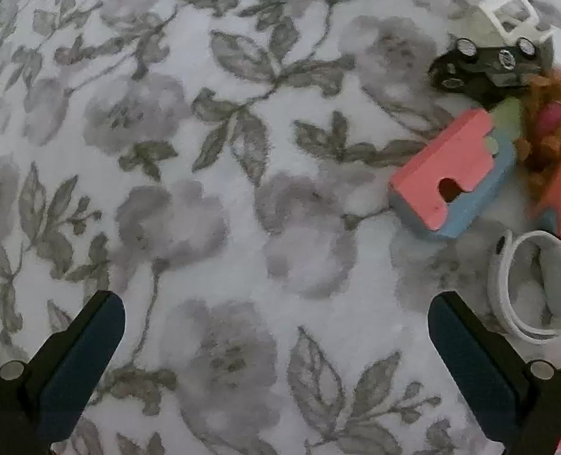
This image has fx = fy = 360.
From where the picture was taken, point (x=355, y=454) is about 14.8 cm away.
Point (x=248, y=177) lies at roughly 18.2 cm from the camera.
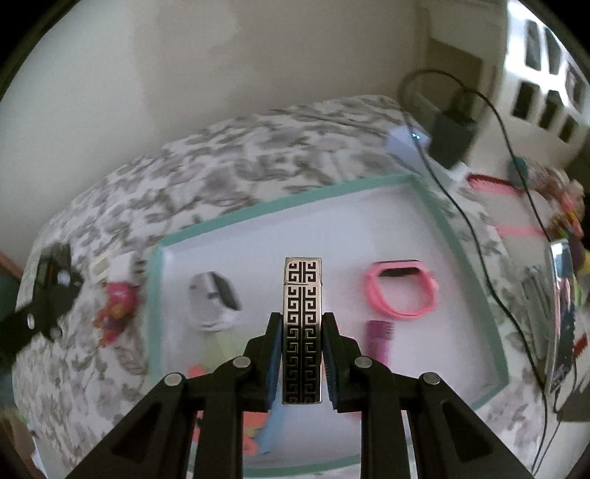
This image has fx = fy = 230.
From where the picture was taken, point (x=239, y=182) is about 27.5 cm away.
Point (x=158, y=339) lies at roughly 17.3 cm from the camera.
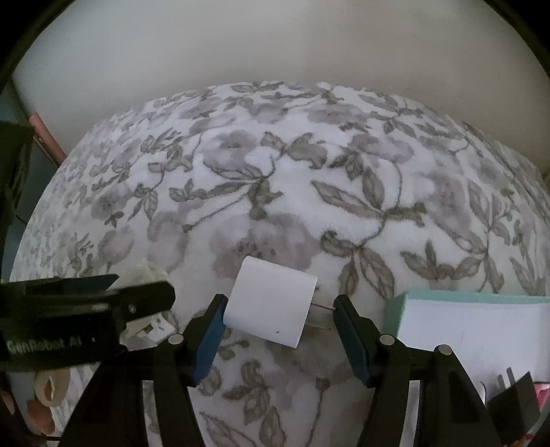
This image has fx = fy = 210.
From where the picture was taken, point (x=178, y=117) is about 26.7 cm away.
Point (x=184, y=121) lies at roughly 25.3 cm from the camera.
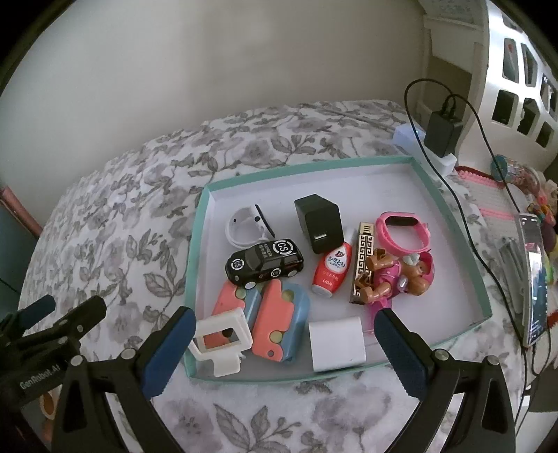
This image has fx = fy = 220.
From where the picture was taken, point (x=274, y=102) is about 46.2 cm away.
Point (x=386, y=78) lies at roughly 37.6 cm from the camera.
